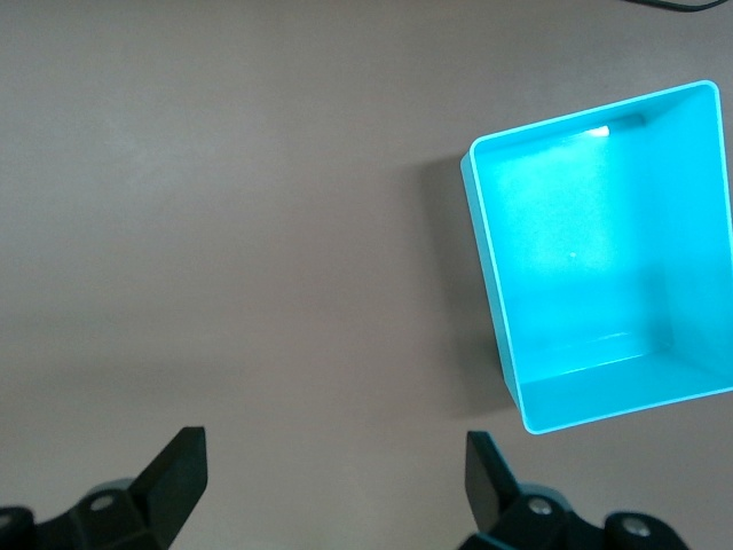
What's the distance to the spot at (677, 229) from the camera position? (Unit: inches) Somewhere near 20.5 inches.
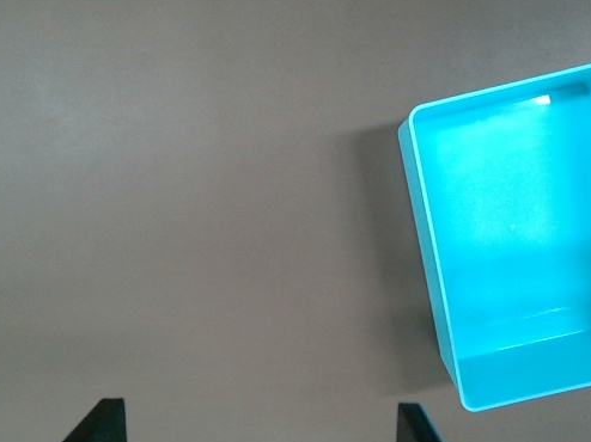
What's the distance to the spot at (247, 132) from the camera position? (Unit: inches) Somewhere near 21.2 inches.
